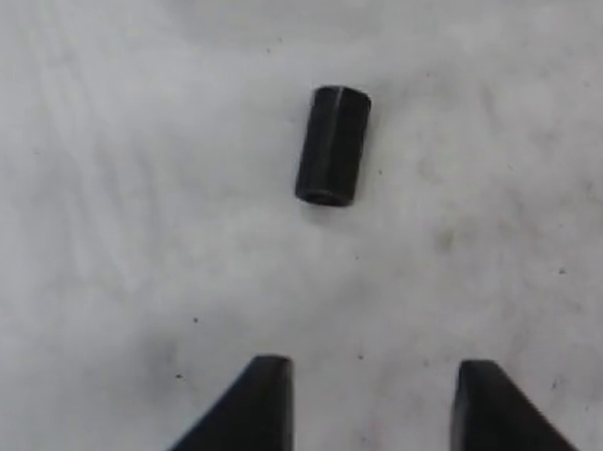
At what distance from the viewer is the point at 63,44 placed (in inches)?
8.45

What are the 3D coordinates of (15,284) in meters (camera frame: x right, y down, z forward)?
(-0.076, 0.016, 0.203)

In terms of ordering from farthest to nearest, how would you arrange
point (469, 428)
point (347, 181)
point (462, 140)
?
point (462, 140)
point (347, 181)
point (469, 428)

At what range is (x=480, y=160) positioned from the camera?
0.231m

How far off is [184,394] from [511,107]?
13.6cm

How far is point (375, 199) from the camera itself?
0.732 feet

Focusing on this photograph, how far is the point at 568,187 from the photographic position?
0.235 meters

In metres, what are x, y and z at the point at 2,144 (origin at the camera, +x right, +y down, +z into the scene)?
(-0.081, -0.022, 0.208)

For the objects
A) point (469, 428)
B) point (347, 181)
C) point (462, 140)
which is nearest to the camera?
point (469, 428)

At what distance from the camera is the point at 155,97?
0.216m

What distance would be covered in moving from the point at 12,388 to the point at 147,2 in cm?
11.5

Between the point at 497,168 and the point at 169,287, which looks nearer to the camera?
the point at 169,287

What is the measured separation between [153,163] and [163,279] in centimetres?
3.4

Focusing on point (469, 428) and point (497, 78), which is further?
point (497, 78)

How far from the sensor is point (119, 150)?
213 millimetres

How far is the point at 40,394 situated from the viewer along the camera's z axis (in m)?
0.200

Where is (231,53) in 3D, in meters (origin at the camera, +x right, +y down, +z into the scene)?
(-0.021, -0.052, 0.222)

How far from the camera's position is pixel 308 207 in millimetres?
219

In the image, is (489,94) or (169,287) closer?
(169,287)

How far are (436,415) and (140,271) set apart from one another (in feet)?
0.317

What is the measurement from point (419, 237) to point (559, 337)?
0.056 m

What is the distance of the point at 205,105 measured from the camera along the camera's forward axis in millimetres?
219
